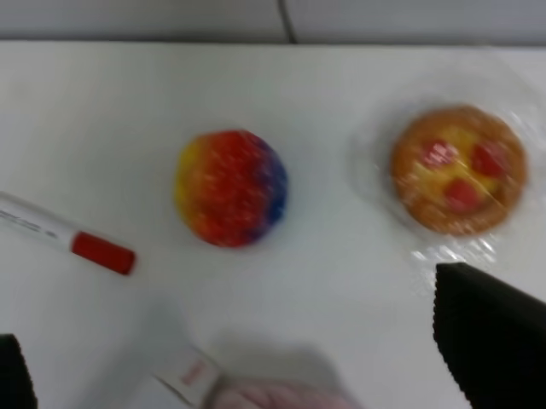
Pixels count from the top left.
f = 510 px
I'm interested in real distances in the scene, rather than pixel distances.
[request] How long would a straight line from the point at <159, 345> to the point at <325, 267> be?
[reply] Just about 12 cm.
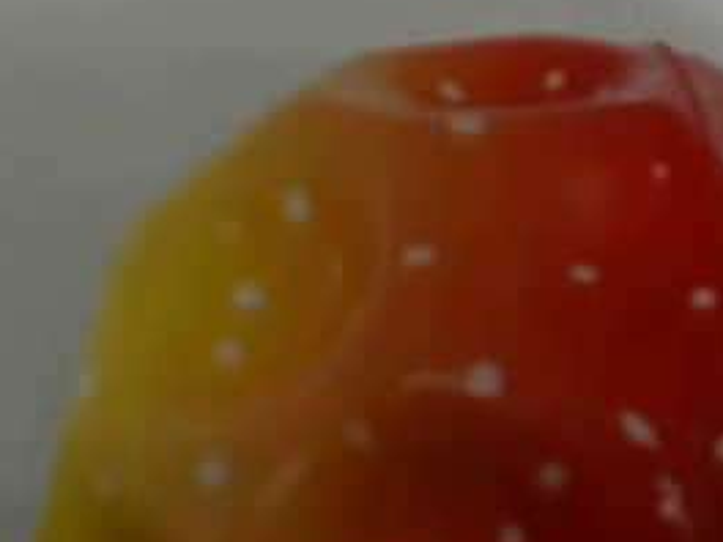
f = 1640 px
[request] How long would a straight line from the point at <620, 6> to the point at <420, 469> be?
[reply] Just about 7 cm.
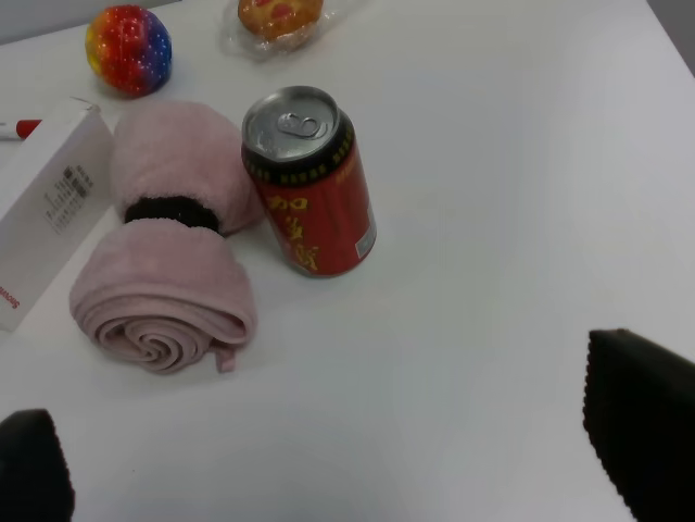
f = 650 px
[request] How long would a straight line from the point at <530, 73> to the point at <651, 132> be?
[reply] Just about 10 cm.
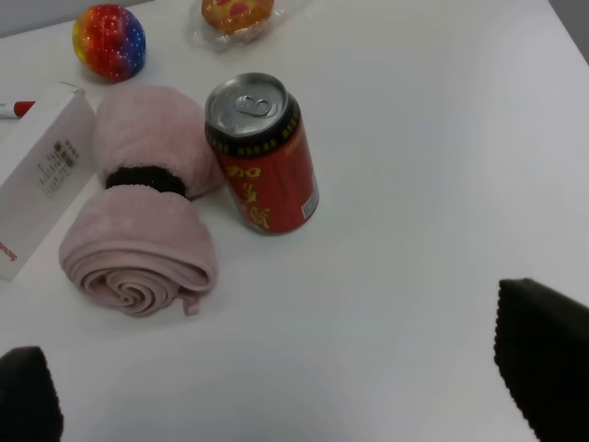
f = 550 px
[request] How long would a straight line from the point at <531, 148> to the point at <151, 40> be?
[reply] Just about 39 cm.
